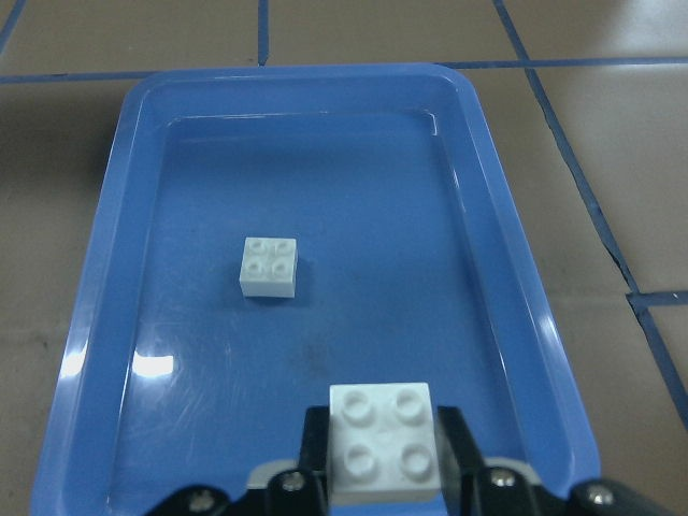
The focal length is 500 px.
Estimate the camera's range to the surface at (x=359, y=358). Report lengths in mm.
296 mm
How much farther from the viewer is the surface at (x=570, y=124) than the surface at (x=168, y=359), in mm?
125 mm
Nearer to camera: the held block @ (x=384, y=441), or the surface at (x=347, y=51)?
the held block @ (x=384, y=441)
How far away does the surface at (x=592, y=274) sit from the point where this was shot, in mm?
335 mm
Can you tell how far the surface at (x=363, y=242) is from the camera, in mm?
343 mm
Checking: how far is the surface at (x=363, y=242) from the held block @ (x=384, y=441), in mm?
203 mm
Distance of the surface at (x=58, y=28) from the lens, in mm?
475 mm
